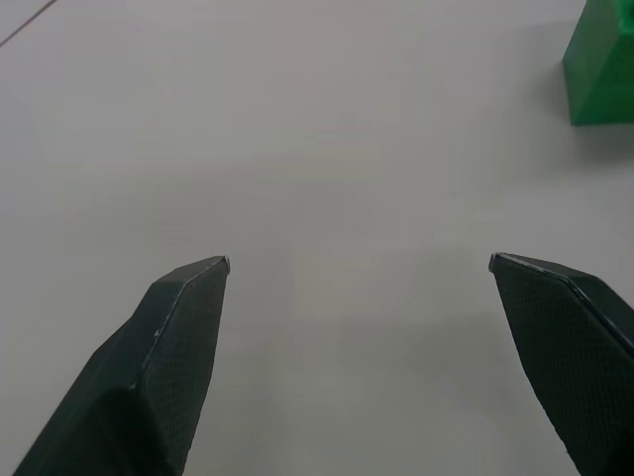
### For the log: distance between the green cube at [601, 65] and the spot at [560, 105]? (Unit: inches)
Around 1.1 inches.

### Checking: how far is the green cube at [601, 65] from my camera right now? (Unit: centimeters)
Around 11.3 centimeters.

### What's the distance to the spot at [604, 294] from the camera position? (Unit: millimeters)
Around 67 millimeters.

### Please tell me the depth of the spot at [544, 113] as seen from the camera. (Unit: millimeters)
Around 140 millimeters.

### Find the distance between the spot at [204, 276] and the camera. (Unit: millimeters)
Around 81 millimeters.

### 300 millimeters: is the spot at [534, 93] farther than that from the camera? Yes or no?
No.

